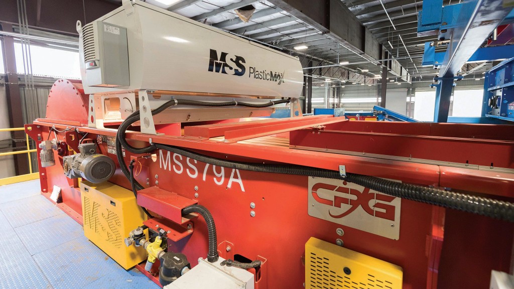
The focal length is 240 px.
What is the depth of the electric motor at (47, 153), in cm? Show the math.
Edge pixels: (47, 140), (49, 166)
Physical size ≈ 37.5 cm
Size in pixels = √((49 − 47)² + (166 − 140)²) = 26 px
Depth = focal length × physical size ÷ size in pixels = 240 × 37.5 ÷ 26 = 346.2 cm
